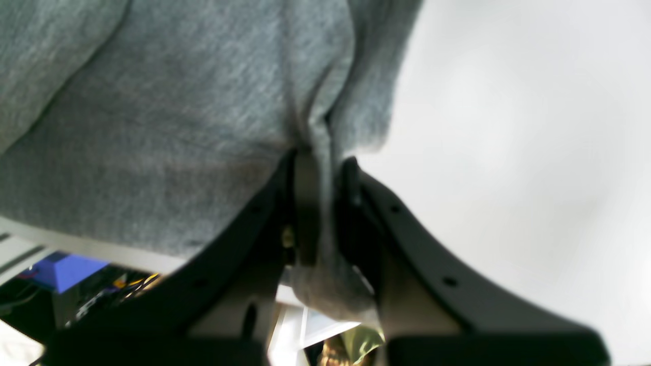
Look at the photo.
* **depth at point (302, 181):** 95 mm
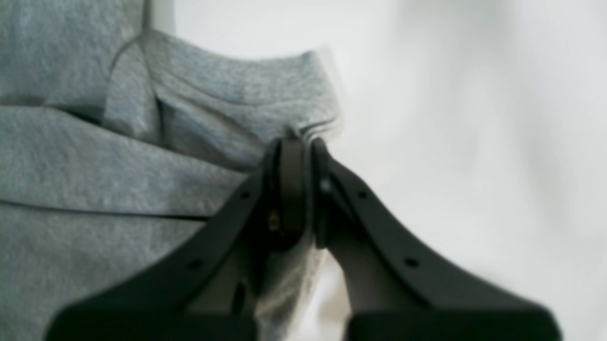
* **depth at point (92, 77):** 128 mm
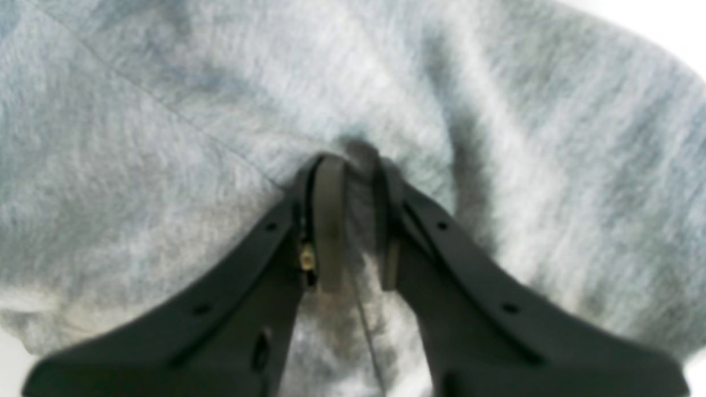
* **depth at point (81, 117):** 118 mm
